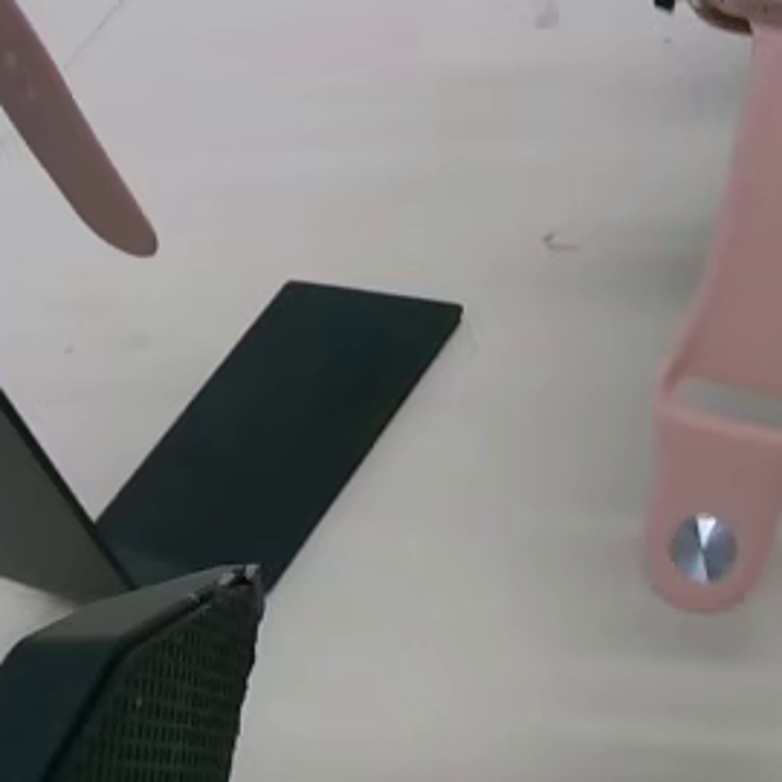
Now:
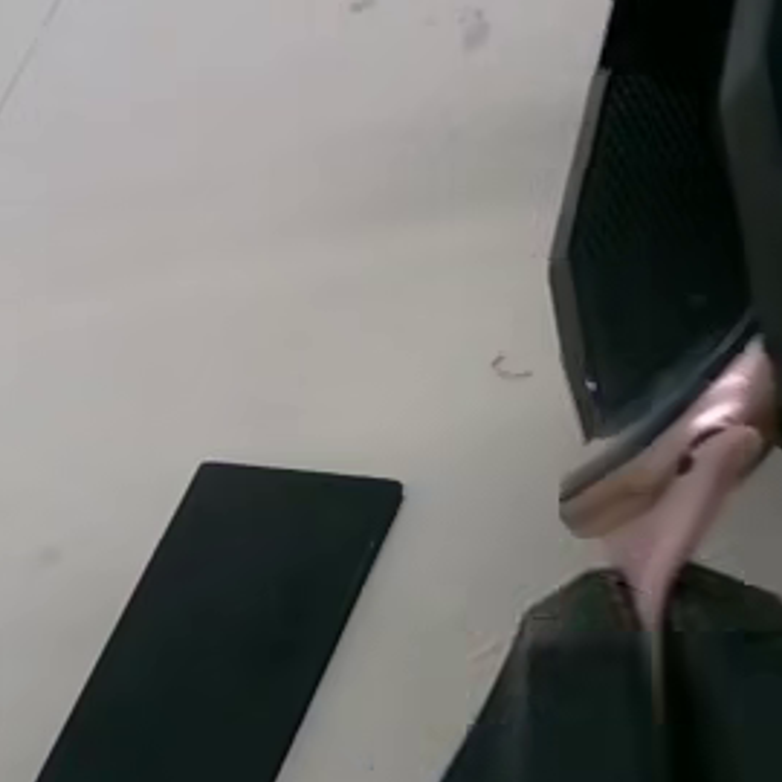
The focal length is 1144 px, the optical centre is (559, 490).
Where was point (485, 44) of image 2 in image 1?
[555, 23]
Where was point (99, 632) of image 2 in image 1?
[187, 392]
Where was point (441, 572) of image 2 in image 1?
[490, 366]
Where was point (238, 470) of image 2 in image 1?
[319, 288]
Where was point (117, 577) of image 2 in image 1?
[204, 356]
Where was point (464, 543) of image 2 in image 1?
[510, 349]
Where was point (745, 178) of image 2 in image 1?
moved
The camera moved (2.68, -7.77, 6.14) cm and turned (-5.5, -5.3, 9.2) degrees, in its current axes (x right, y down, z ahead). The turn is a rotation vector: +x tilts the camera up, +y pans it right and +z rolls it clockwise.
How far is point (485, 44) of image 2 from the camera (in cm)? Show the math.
In image 1: (555, 23)
Lens distortion: small
Without the rotation = (555, 23) rotated by (5.5, 5.3, -9.2) degrees = (576, -112)
Disparity in y = -112 - 44 = -156 px
Pixels from centre = -112 - 490 = -602 px
Depth = (focal length * move down - pixels from centre * move ahead) / disparity = (1144 * (-7.77) - (-602) * 6.14) / (-156) = (-8888.88 - (-3696.28)) / (-156) = -5192.6 / (-156) = 33.3 cm
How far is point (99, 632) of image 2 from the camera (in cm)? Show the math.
In image 1: (187, 392)
Lens distortion: small
Without the rotation = (187, 392) rotated by (5.5, 5.3, -9.2) degrees = (278, 336)
Disparity in y = 336 - 632 = -296 px
Pixels from centre = 336 - 490 = -154 px
Depth = (focal length * move down - pixels from centre * move ahead) / disparity = (1144 * (-7.77) - (-154) * 6.14) / (-296) = (-8888.88 - (-945.56)) / (-296) = -7943.32 / (-296) = 26.8 cm
